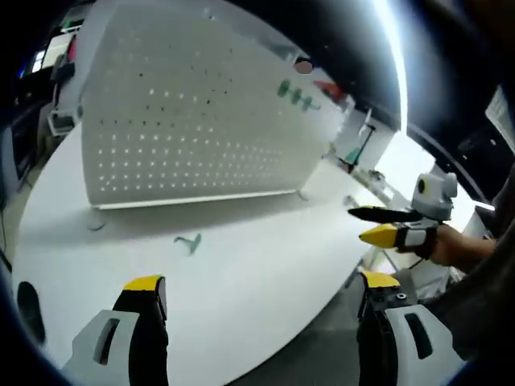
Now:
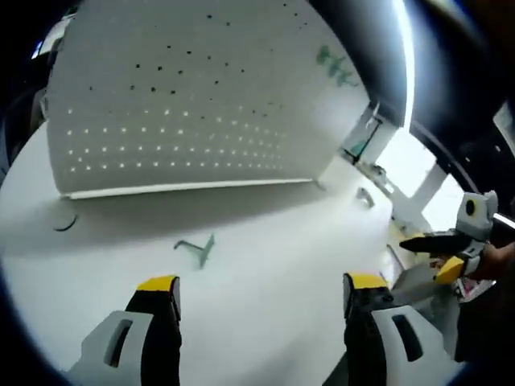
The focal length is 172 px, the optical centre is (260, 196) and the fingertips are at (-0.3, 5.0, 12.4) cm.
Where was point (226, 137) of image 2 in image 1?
[214, 154]
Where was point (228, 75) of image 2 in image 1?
[211, 110]
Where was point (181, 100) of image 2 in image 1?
[178, 129]
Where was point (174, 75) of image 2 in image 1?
[172, 112]
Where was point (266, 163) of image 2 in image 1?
[250, 177]
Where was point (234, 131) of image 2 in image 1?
[220, 150]
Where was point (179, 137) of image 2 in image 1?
[179, 155]
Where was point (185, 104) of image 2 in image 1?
[182, 132]
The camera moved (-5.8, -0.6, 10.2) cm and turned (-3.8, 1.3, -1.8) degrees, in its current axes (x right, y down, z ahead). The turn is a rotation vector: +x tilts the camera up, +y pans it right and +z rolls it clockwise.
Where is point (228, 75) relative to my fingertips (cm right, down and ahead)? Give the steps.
In image 1: (211, 110)
Lens distortion: too large to triangulate
Depth ≈ 17.7 cm
Right of the camera ≈ -4.0 cm
Down from the camera ≈ -15.4 cm
From the fingertips = (right, down, depth) - fingertips = (-4.0, -15.4, 17.7) - (-0.3, 5.0, 12.4) = (-3.7, -20.4, 5.3) cm
Between the fingers? no
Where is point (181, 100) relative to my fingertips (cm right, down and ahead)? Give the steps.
In image 1: (178, 129)
Lens distortion: too large to triangulate
Depth ≈ 16.6 cm
Right of the camera ≈ -9.4 cm
Down from the camera ≈ -11.6 cm
From the fingertips = (right, down, depth) - fingertips = (-9.4, -11.6, 16.6) - (-0.3, 5.0, 12.4) = (-9.1, -16.6, 4.2) cm
Between the fingers? no
